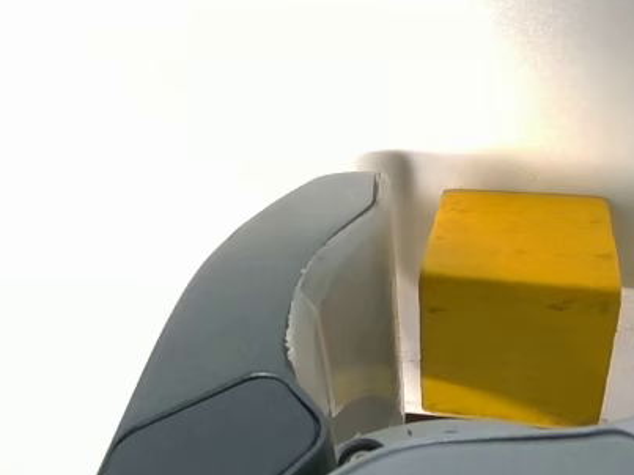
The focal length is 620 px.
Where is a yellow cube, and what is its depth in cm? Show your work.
Position in the image: (519, 274)
Endpoints: (420, 302), (617, 314)
Size in pixels = √((617 − 420)² + (314 − 302)²) = 197 px
Real size ≈ 3.8 cm
Depth = focal length × real size ÷ size in pixels = 620 × 3.8 ÷ 197 = 12.0 cm
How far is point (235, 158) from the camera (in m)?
0.170
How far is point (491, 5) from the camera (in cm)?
13.5
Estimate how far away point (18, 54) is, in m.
0.169
